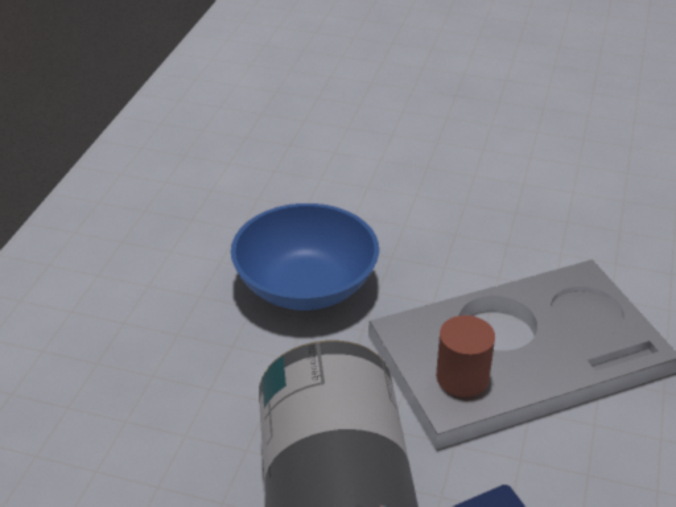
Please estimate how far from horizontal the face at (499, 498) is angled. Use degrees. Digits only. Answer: 0
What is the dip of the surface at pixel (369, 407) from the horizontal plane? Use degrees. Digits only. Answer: 29
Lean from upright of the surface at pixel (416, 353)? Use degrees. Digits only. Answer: 90
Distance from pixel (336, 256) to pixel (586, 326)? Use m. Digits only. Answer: 0.155
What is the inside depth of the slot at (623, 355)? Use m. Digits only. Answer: 0.006
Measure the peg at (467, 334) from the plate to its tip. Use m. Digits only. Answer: 0.031
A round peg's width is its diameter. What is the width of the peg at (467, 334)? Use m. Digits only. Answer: 0.028
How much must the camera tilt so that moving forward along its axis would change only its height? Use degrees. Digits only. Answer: 50
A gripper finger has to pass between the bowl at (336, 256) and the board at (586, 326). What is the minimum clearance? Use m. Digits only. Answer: 0.019
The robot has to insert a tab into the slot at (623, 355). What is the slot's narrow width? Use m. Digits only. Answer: 0.009
